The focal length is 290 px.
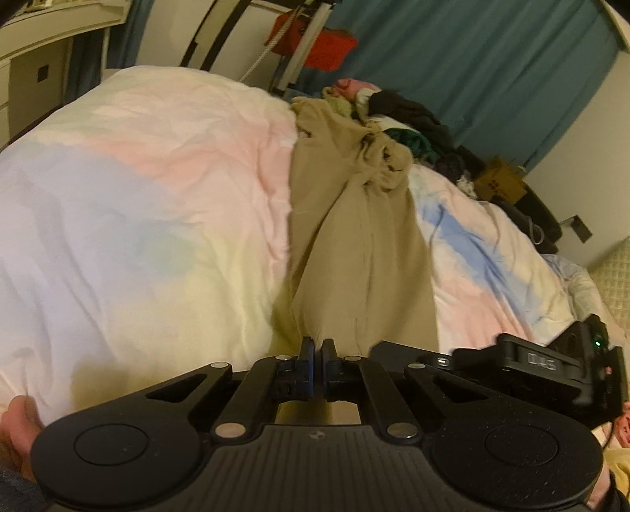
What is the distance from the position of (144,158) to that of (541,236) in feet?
5.420

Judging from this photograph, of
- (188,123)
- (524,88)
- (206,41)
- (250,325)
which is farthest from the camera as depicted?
(524,88)

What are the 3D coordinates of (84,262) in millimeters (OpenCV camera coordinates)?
(-184, -12, 177)

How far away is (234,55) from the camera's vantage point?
1291 millimetres

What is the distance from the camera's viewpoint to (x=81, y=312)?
0.158 meters

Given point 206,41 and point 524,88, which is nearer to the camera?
point 206,41

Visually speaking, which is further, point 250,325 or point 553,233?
point 553,233

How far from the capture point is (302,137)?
45.9 cm

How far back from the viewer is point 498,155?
154.4 centimetres

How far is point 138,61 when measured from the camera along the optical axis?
3.952 feet

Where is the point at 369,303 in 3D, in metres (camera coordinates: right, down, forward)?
(0.049, 0.025, 0.289)

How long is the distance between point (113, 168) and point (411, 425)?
334mm

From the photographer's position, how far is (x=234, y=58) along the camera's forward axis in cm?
130.5

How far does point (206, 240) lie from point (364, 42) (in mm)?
1574

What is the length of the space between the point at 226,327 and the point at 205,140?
10.77 inches

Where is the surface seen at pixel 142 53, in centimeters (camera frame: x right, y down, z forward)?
(-109.3, -138.8, 117.2)

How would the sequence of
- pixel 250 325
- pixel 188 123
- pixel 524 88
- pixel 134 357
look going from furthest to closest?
1. pixel 524 88
2. pixel 188 123
3. pixel 250 325
4. pixel 134 357

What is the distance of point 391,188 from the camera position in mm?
478

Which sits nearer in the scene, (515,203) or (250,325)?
(250,325)

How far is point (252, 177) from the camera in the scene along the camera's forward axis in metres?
0.347

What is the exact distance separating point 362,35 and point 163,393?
172.7 centimetres

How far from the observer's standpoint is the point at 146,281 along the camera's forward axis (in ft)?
0.657

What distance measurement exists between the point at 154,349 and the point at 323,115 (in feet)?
1.657
